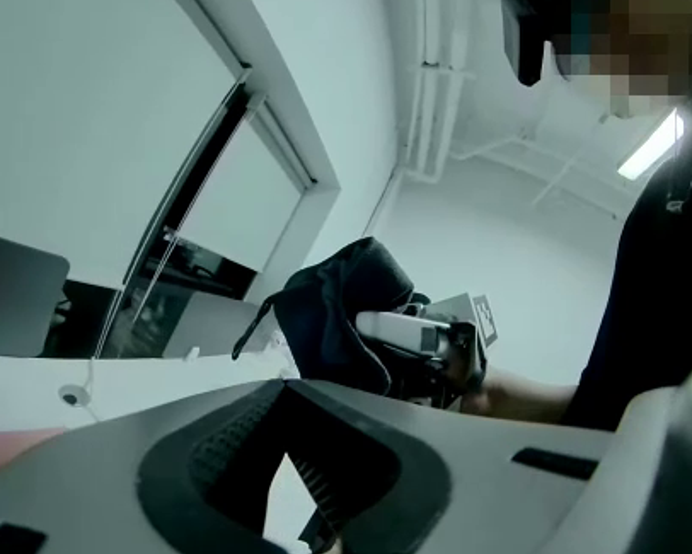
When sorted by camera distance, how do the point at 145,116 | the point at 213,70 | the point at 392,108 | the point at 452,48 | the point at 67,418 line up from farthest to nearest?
the point at 392,108, the point at 452,48, the point at 213,70, the point at 145,116, the point at 67,418

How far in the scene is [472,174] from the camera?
2.531 m

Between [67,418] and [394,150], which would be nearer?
[67,418]

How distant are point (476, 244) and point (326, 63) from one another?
2146mm

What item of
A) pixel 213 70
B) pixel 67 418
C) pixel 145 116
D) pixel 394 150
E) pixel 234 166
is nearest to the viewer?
pixel 67 418

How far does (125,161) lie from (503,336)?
2847 mm

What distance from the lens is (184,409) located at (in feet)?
0.236

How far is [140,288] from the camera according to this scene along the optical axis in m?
0.712

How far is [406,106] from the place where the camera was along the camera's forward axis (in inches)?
71.90

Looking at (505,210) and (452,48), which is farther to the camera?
(505,210)

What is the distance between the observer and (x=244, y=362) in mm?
993

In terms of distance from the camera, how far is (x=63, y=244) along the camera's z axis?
381 mm

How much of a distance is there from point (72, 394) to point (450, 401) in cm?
63.3

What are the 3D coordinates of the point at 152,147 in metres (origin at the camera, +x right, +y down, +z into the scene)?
(-0.501, -0.349, 0.508)

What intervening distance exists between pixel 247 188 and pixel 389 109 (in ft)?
4.238

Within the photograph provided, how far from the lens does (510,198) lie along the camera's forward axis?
2451mm

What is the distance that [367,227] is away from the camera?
2.416 metres

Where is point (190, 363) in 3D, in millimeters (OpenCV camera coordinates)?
(-491, 296, 716)

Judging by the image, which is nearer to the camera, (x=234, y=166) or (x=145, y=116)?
(x=145, y=116)

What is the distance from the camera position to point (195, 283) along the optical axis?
1.051 metres

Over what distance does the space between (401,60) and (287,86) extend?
119.4 cm

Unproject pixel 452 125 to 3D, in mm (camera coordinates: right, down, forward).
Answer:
(848, -1110, 1764)

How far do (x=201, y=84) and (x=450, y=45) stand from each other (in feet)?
4.634
